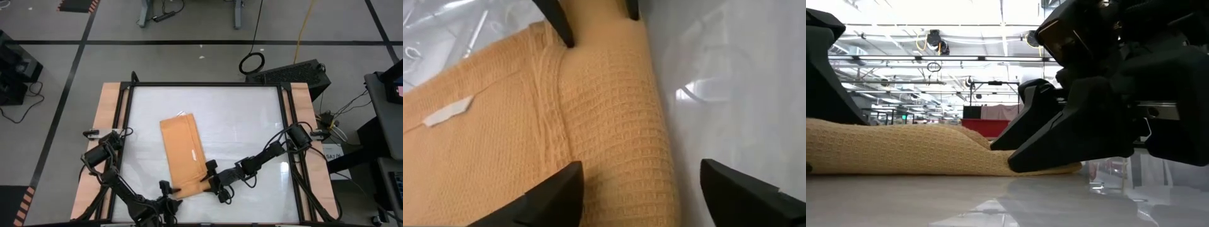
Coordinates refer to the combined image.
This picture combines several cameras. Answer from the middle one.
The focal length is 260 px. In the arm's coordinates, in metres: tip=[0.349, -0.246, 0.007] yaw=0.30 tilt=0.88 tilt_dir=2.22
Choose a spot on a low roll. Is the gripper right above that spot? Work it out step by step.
Low roll: pixel (616, 143)
Where the gripper would land: (643, 177)
Offset right in the picture ≈ -0.012 m
Offset up in the picture ≈ 0.017 m
Picture right, in the arm's axes = (cos(yaw), sin(yaw)) = (cos(0.30), sin(0.30)) = (0.955, 0.296)
Picture up, in the arm's axes = (-sin(yaw), cos(yaw)) = (-0.296, 0.955)
Move = offset right · picture right + offset up · picture up = -0.012 · (0.955, 0.296) + 0.017 · (-0.296, 0.955) = (-0.016, 0.013) m
Target = tip + move = (0.349, -0.246) + (-0.016, 0.013) = (0.333, -0.233) m
Length of the move = √((-0.016)² + 0.013²) = 0.021 m
Lined up (within 0.02 m)? 0.021 ≥ 0.02, so no
